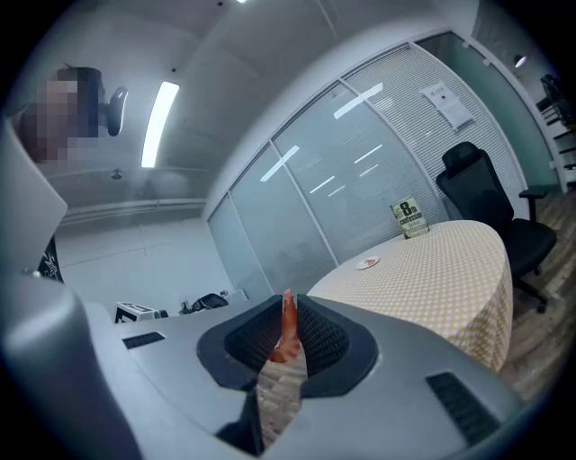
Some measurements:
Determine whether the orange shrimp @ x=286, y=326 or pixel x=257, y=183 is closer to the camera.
It's the orange shrimp @ x=286, y=326.
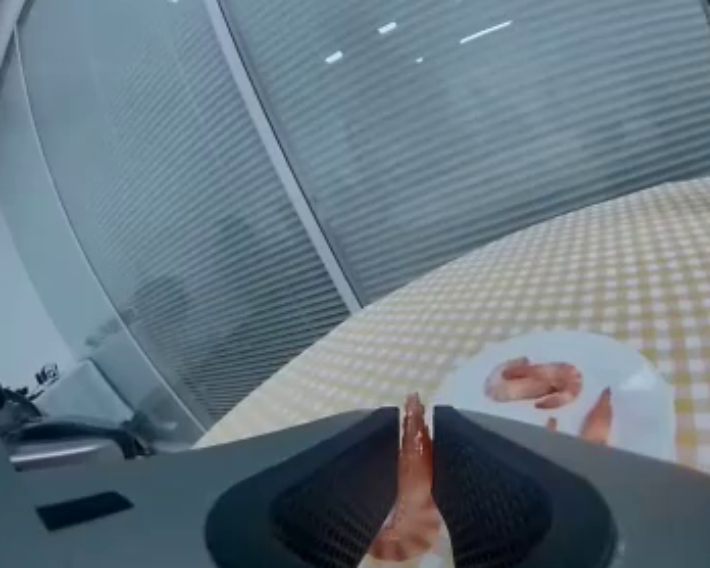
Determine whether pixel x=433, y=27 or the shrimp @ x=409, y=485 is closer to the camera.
It's the shrimp @ x=409, y=485.
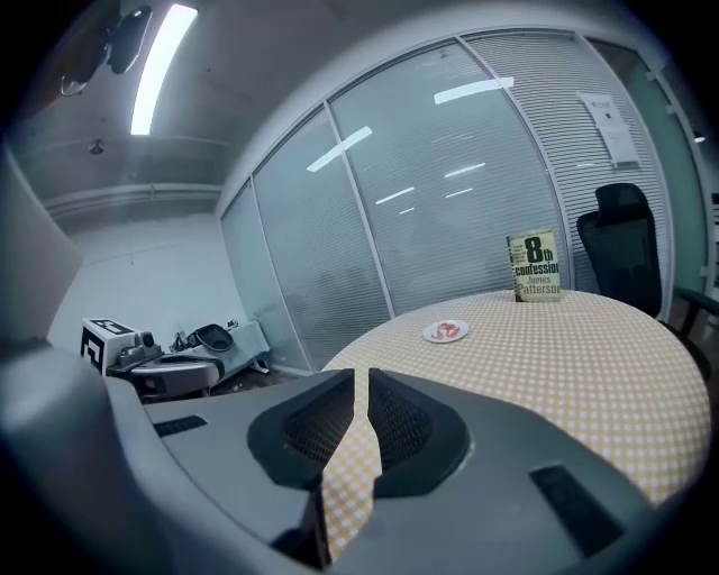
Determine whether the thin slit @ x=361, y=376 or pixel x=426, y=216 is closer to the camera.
It's the thin slit @ x=361, y=376.
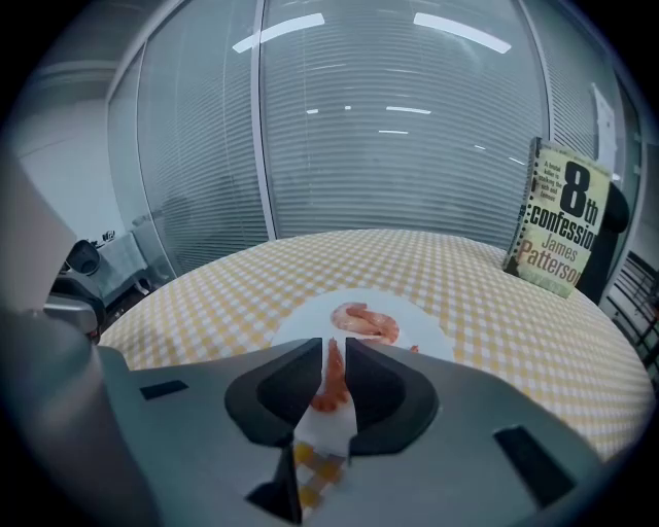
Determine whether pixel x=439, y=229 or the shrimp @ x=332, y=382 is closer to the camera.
It's the shrimp @ x=332, y=382.
